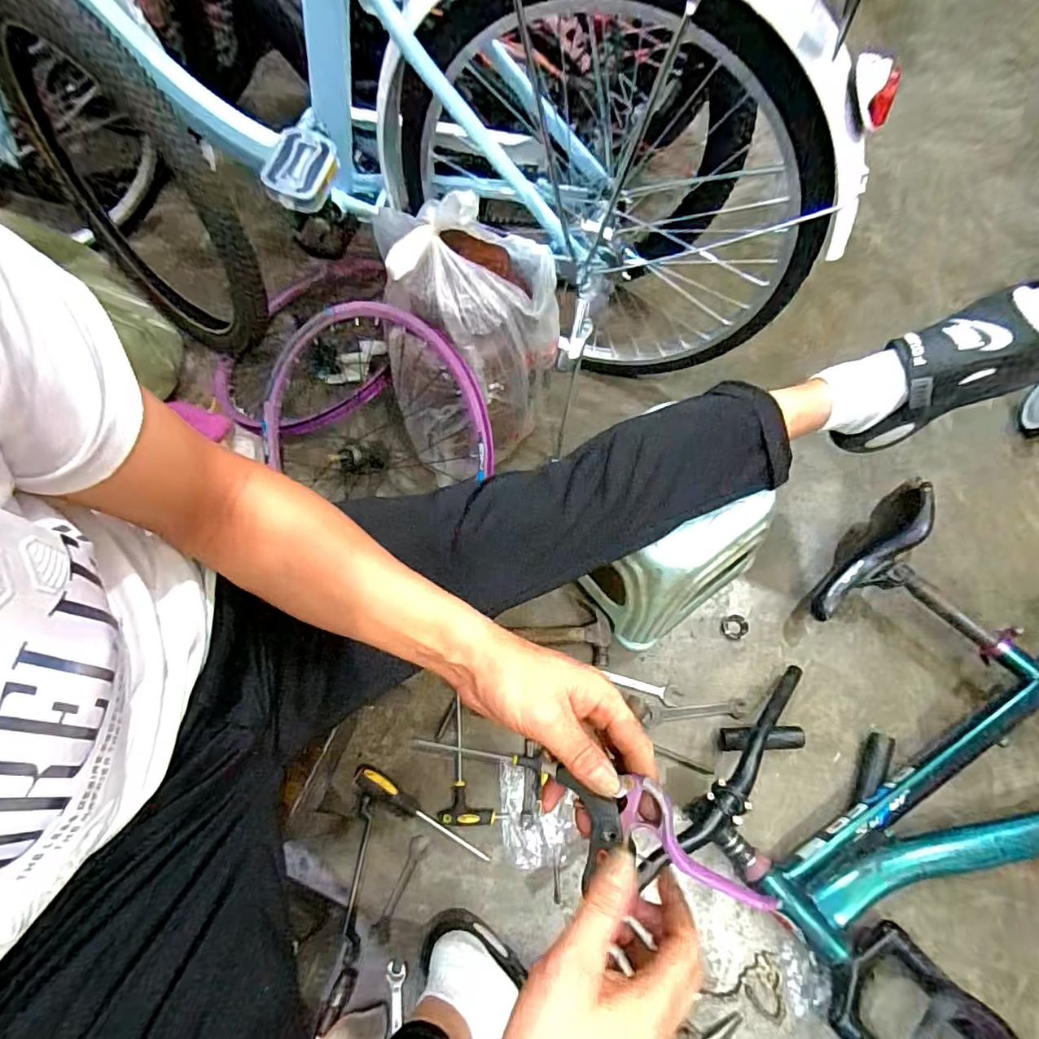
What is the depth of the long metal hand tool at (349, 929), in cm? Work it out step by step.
Edge pixels: (369, 795), (321, 1038)
Physical size across the line of sight ~ 34.7 cm
Apparent size = sqrt((369 - 321)**2 + (1038 - 795)**2) = 248 px
Focal length ~ 520 px
Distance from the camera = focal length * physical size / apparent size = 520 * 34.7 / 248 = 72.8 cm
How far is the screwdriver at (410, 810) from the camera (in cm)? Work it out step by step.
Edge pixels: (354, 781), (490, 857)
Physical size across the line of sight ~ 22.5 cm
Apparent size = sqrt((490 - 354)**2 + (857 - 781)**2) = 156 px
Distance from the camera = focal length * physical size / apparent size = 520 * 22.5 / 156 = 75.0 cm
